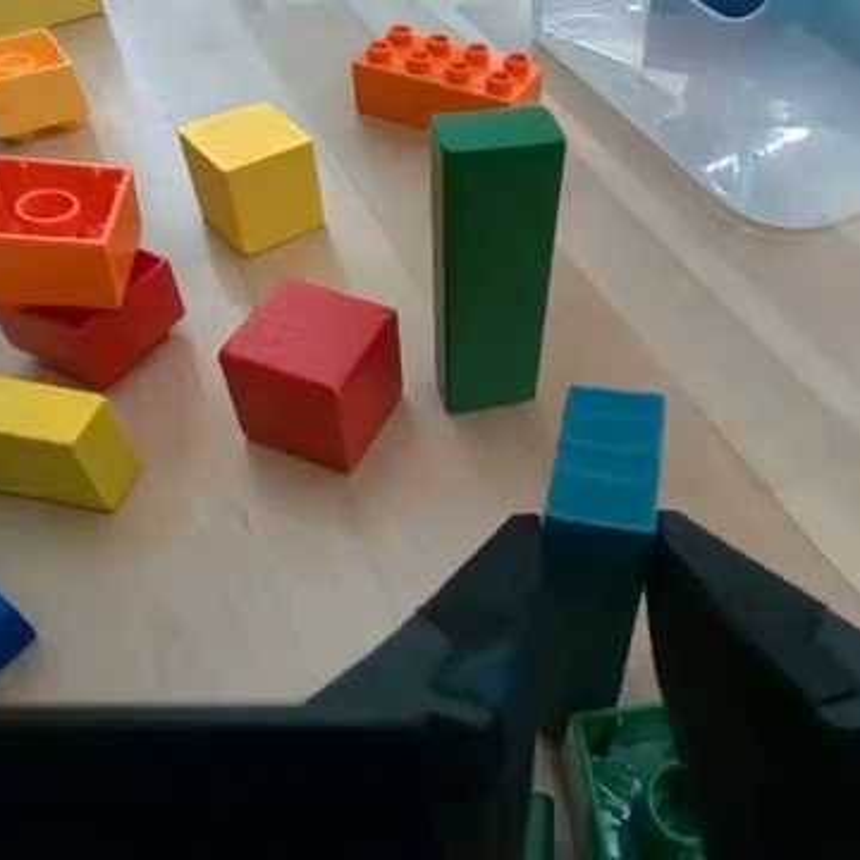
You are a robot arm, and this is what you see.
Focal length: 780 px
If the photo is cropped starting at the upper edge, would the red cube at (311,354) be removed before the green bar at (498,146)?
1. no 2. yes

1

Which way would you flick the red cube at (311,354), left or right from the camera's view, to shrink its gap to the green bar?
1. right 2. left

1

To help a person at the camera spot the green bar, should I tell them it's right or left of the red cube at (311,354)?
1. left 2. right

2

